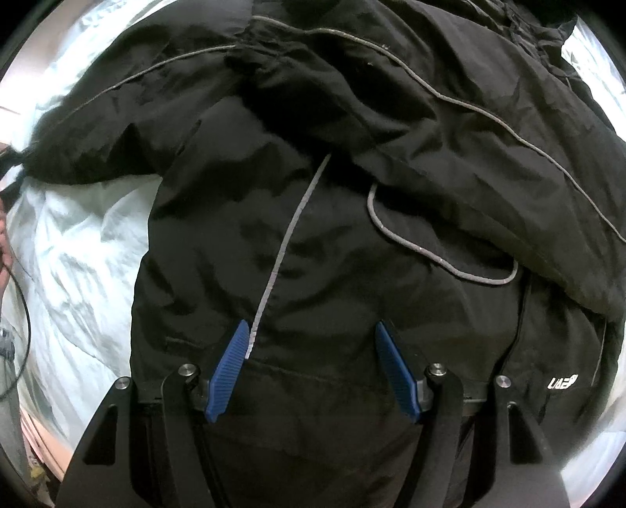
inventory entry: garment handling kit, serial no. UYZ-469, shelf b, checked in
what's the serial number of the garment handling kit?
it's UYZ-469
From the camera's point of view, is the spot at pixel (303, 197) more than 22 cm away? Return a boolean.
False
What's the distance to the jacket at (352, 254) from the camera position (centimeters)? Reply in plain English.
It's about 11.8 cm away.
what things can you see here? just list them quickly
a dark piece of clothing, white fabric, black gripper fingers with blue pads, and part of a person's hand at the left edge.
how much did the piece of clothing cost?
can't tell from the photo
What's the straight distance from the spot at pixel (441, 431) over to the jacket at (352, 254) (centimeters)? Reply in plain English.
Straight line: 8.9 cm.
How far off is the spot at pixel (202, 317) from the spot at pixel (198, 113) (centimeters)? Reply in plain English.
Best guess: 11.8 cm.
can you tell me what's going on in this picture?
a gripper with blue pads on its fingers is positioned over a dark garment with light piping, spread out on a white sheet-like surface.
